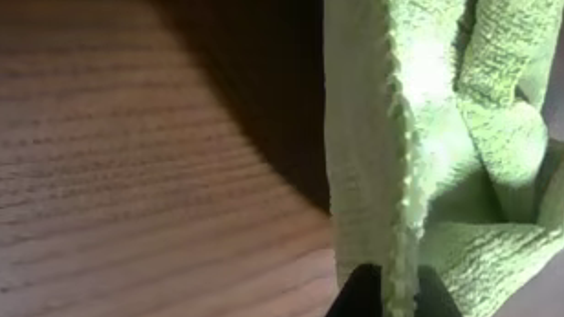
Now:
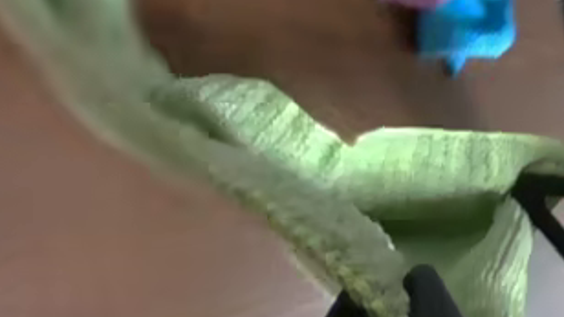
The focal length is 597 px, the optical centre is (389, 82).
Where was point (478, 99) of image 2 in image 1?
out of view
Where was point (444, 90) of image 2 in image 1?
out of view
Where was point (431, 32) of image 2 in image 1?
out of view
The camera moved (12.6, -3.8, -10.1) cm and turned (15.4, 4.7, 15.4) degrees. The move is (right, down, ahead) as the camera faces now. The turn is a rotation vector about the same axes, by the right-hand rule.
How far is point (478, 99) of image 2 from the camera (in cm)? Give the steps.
In image 1: out of view, so can't triangulate
Estimated depth ~ 67.7 cm
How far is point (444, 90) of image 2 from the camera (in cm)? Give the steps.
In image 1: out of view, so can't triangulate
Estimated depth ~ 60.6 cm
